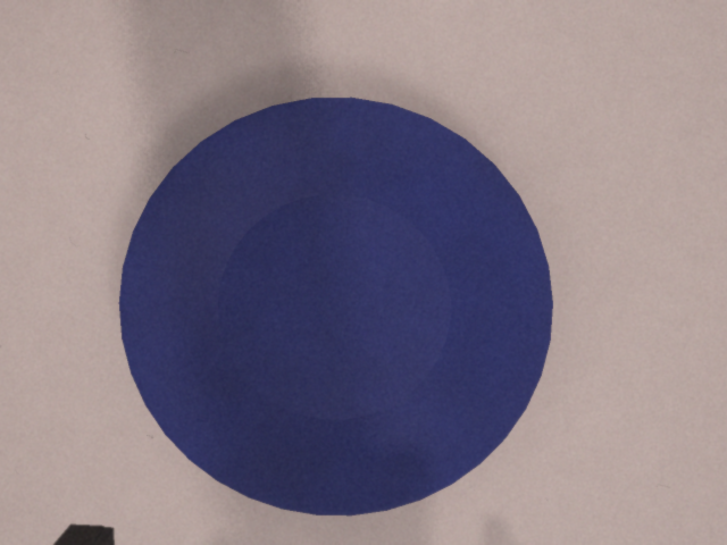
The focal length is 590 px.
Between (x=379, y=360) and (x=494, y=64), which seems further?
(x=379, y=360)

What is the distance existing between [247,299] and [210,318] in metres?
0.023

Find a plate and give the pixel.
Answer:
(335,305)

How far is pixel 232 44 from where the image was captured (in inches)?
11.68

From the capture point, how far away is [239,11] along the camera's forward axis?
0.963 ft

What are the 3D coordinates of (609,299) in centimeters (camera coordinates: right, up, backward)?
(13.2, -1.5, -32.9)

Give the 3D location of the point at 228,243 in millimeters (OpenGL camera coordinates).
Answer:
(-73, 15, -311)

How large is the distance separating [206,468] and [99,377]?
8.2cm

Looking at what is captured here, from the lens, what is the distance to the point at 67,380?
1.080 feet

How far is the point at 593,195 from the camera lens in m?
0.318

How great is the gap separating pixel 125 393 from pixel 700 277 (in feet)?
1.064

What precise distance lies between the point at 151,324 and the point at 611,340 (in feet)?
0.821

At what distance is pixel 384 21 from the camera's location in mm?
297

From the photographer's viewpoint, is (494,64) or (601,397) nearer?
(494,64)

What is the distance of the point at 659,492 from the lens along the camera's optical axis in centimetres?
35.3

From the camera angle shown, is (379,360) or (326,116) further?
(379,360)

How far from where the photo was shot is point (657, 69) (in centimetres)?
30.7

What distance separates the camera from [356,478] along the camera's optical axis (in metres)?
0.328
